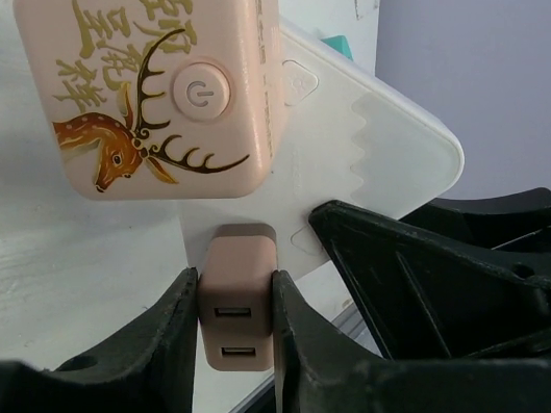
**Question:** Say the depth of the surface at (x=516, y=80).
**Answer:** Maybe 0.581 meters.

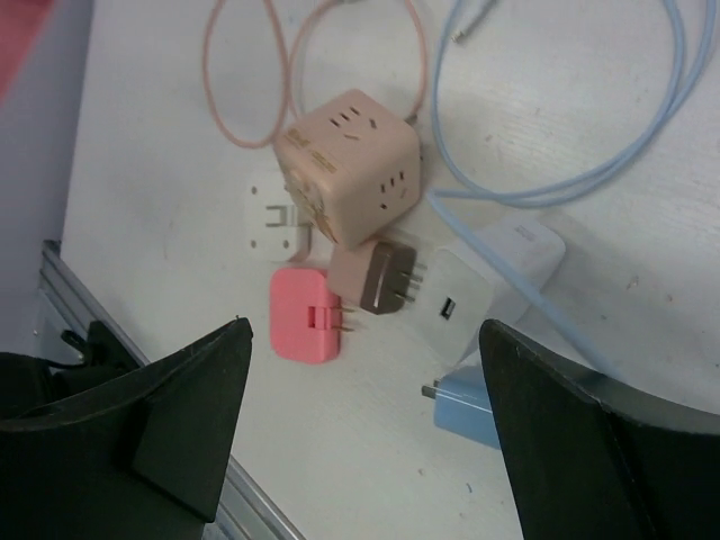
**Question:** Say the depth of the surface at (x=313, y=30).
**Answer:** Maybe 0.307 meters.

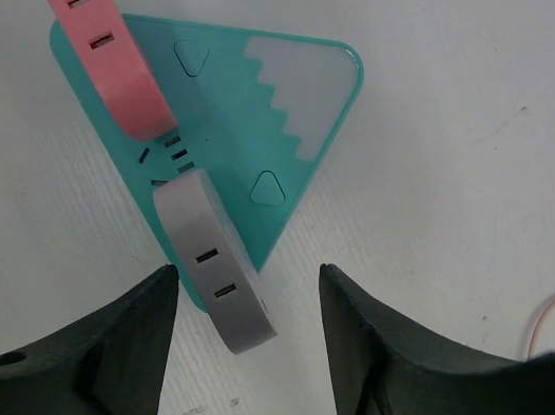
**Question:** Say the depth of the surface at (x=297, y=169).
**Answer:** Maybe 0.176 meters.

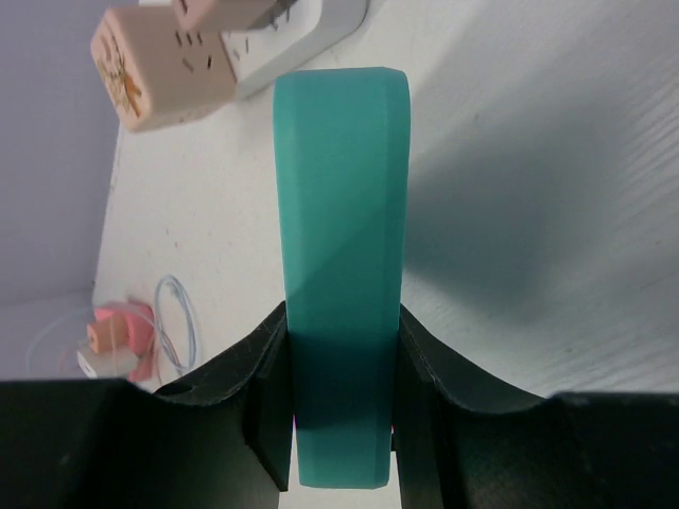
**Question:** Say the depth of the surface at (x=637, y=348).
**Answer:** Maybe 0.145 meters.

